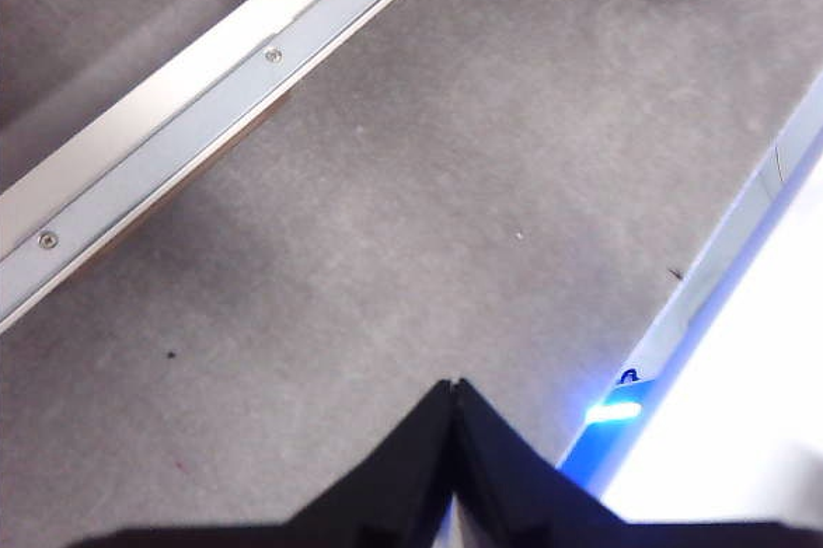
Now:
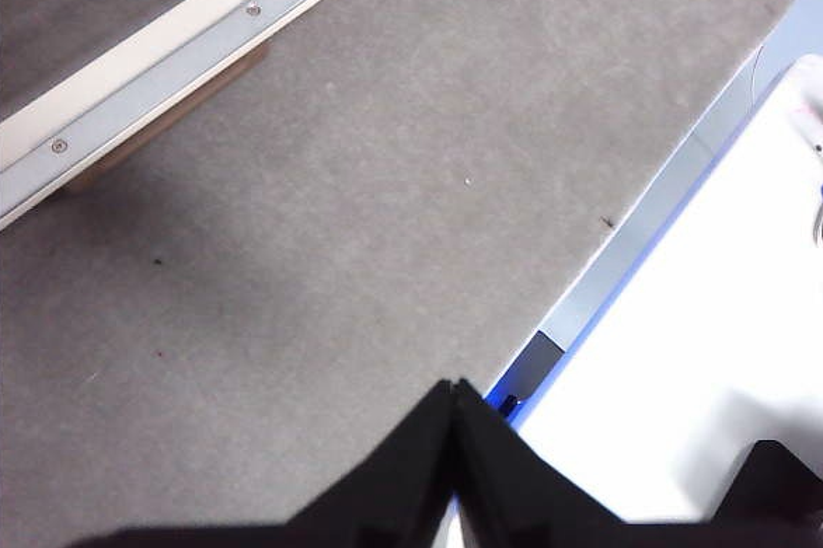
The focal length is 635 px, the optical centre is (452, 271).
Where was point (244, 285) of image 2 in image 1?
[272, 375]
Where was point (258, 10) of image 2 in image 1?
[279, 55]
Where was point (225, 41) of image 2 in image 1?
[241, 96]
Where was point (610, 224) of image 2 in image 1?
[678, 276]
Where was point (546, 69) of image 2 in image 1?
[602, 95]
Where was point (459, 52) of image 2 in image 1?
[504, 80]
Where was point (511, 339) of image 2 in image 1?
[574, 415]
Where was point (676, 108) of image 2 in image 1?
[748, 135]
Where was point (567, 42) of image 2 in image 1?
[625, 62]
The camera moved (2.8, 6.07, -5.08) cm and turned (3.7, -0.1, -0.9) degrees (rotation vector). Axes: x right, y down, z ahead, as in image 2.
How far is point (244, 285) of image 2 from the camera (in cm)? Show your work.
Match in image 1: (272, 375)
Lens distortion: small
Corrected for the turn = (272, 375) rotated by (-3.7, 0.1, 0.9) degrees = (269, 415)
Shift in y = 415 - 285 = 130 px
Pixels from centre = 415 - 271 = 144 px
Depth = (focal length * move down - pixels from centre * move ahead) / shift = (635 * 6.07 - 144 * (-5.08)) / 130 = (3854.45 - (-731.52)) / 130 = 4585.97 / 130 = 35.3 cm
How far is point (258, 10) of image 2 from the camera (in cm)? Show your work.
Match in image 1: (279, 55)
Lens distortion: small
Corrected for the turn = (279, 55) rotated by (-3.7, 0.1, 0.9) degrees = (287, 97)
Shift in y = 97 - 10 = 87 px
Pixels from centre = 97 - 271 = -174 px
Depth = (focal length * move down - pixels from centre * move ahead) / shift = (635 * 6.07 - (-174) * (-5.08)) / 87 = (3854.45 - 883.92) / 87 = 2970.53 / 87 = 34.1 cm
